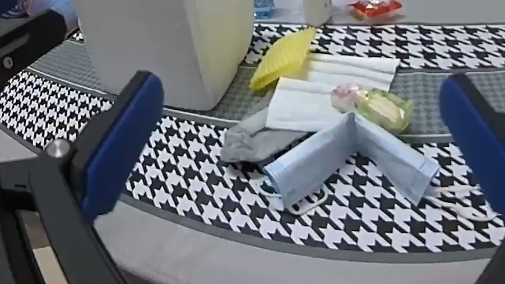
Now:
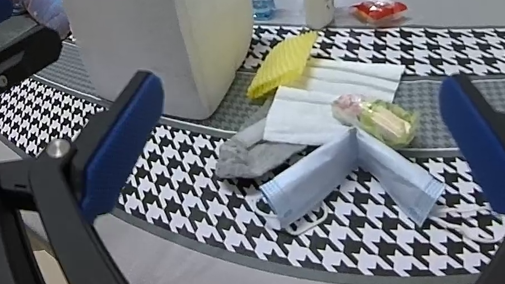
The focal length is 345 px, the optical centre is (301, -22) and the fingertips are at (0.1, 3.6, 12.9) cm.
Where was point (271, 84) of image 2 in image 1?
[273, 76]
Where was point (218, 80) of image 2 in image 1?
[221, 74]
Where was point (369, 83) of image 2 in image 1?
[365, 75]
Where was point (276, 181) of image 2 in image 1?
[279, 161]
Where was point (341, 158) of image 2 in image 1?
[340, 141]
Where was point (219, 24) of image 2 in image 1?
[223, 19]
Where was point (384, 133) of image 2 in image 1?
[381, 119]
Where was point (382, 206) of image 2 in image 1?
[379, 187]
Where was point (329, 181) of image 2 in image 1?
[329, 163]
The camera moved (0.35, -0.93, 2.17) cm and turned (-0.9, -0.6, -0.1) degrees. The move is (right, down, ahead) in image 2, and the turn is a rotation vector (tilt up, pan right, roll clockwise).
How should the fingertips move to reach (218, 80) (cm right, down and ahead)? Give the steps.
Same point in image 1: (221, 74)
Lens distortion: too large to triangulate
Depth by eye ≈ 35.8 cm
Right of the camera ≈ -9.1 cm
Down from the camera ≈ 11.2 cm
Offset = (right, down, depth) - fingertips = (-9.1, 11.2, 35.8) - (0.1, 3.6, 12.9) = (-9.2, 7.6, 22.9) cm
Would the fingertips close on that exact spot? no
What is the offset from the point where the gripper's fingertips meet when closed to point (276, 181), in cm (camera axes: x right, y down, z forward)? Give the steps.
Same point in image 1: (279, 161)
Lens distortion: too large to triangulate
Depth by eye ≈ 21.0 cm
Right of the camera ≈ -1.8 cm
Down from the camera ≈ 14.1 cm
Offset = (right, down, depth) - fingertips = (-1.8, 14.1, 21.0) - (0.1, 3.6, 12.9) = (-1.9, 10.5, 8.1) cm
Would the fingertips close on that exact spot? no
